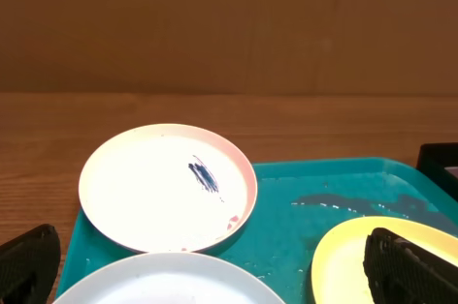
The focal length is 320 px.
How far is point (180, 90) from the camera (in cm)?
62.1
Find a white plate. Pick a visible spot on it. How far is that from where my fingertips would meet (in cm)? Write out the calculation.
Where the fingertips would meet: at (210, 242), depth ≈ 9.5 cm
White plate: at (168, 188), depth ≈ 35.0 cm
Forward = object depth - fingertip depth = 35.0 - 9.5 = 25.5 cm
Right of the fingertips ≈ -4.9 cm
Down from the fingertips ≈ 3.0 cm
Straight-line distance = √(forward² + right² + down²) = √(25.5² + (-4.9)² + 3.0²) = 26.1 cm
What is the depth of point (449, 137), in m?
0.526
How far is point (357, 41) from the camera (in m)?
0.602
